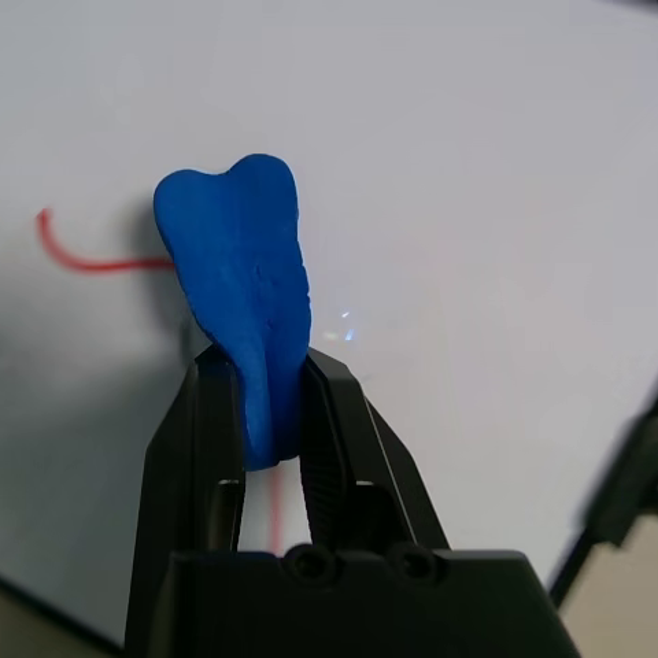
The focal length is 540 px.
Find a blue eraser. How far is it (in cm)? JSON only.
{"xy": [239, 283], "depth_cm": 11.6}
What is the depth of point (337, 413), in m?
0.096
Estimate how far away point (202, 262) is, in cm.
11.5
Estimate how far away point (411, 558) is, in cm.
6.8
